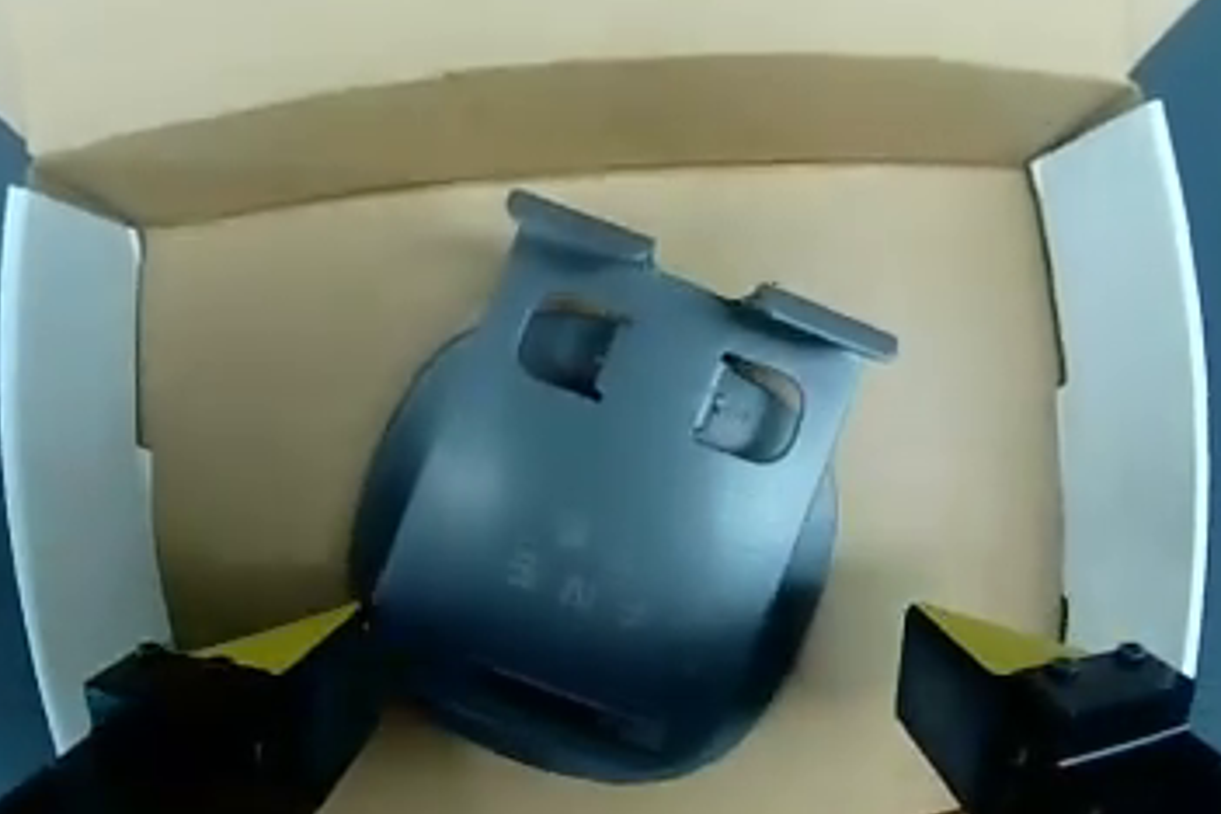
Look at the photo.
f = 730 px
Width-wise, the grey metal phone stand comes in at 84 millimeters.
